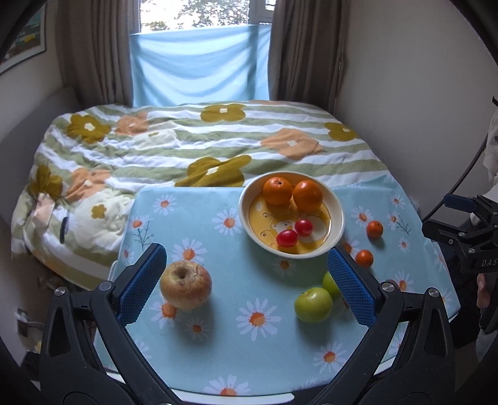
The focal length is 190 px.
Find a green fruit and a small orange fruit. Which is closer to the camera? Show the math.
Green fruit: pixel (313, 305), depth ≈ 20.5 cm
Small orange fruit: pixel (277, 190), depth ≈ 35.1 cm
Comparison: 20.5 < 35.1
Answer: green fruit
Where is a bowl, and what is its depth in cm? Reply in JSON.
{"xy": [253, 189], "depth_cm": 37.9}
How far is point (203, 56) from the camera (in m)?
1.175
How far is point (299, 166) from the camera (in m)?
0.764
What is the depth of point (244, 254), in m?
0.308
